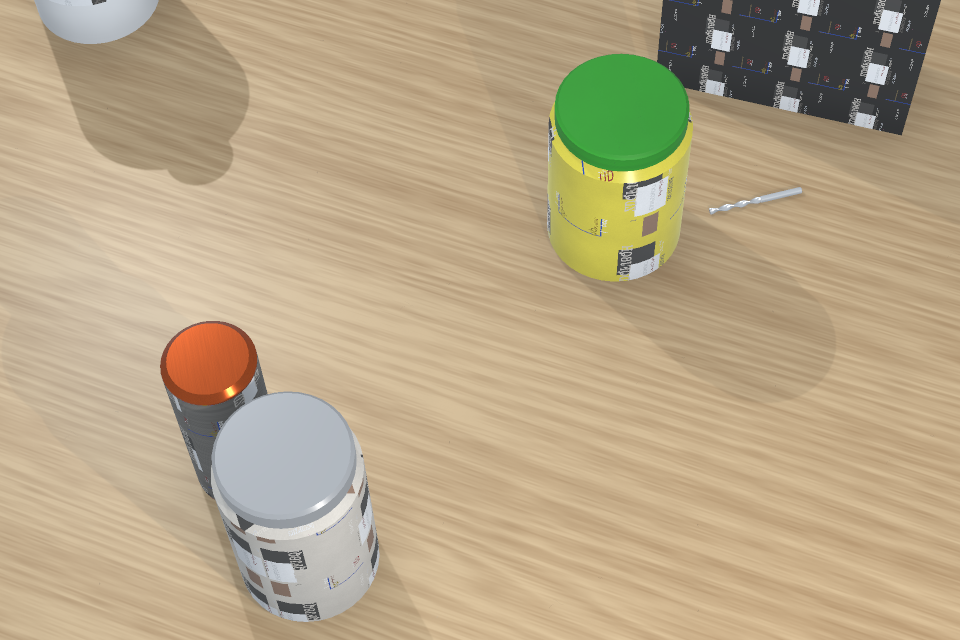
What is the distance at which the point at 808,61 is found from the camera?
3.830 ft

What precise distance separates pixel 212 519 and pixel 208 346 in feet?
0.463

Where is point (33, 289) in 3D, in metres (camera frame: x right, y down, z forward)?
(-0.289, -0.020, 1.155)

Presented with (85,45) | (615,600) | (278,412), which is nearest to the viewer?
(278,412)

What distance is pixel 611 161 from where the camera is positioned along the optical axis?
3.404 ft

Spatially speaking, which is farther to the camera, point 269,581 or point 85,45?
point 85,45

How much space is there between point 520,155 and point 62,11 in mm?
334

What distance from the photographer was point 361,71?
1243 millimetres

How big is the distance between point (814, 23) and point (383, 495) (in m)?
0.405

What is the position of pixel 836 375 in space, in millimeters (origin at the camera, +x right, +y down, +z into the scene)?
(221, 34, 1108)

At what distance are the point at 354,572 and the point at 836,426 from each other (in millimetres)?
311

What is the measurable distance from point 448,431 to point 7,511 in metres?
0.270

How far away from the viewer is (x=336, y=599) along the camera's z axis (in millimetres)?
1009

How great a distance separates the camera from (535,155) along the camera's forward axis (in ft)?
3.941

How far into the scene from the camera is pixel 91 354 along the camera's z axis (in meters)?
1.129

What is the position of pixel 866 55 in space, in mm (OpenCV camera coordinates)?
(248, -170, 1146)

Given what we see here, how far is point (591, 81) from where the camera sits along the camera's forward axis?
106.4 cm

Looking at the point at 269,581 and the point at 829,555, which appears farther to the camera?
the point at 829,555

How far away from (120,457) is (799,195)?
47.0 centimetres

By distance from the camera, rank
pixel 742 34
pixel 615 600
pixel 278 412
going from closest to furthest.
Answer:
1. pixel 278 412
2. pixel 615 600
3. pixel 742 34

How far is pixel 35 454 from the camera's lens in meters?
1.093

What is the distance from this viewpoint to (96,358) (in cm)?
112.7

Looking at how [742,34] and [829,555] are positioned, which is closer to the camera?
[829,555]
